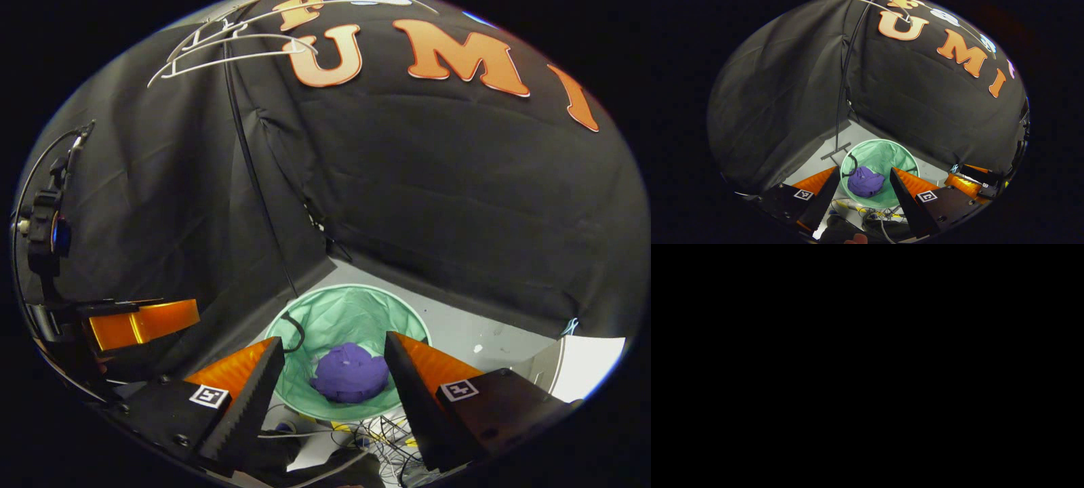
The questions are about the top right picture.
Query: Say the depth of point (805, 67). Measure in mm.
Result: 479 millimeters
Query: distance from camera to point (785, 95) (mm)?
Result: 450 millimeters
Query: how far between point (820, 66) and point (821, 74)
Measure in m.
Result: 0.078 meters
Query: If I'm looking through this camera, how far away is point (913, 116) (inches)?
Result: 32.3 inches
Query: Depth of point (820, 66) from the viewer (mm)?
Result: 578 millimeters
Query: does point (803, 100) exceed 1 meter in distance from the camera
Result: no
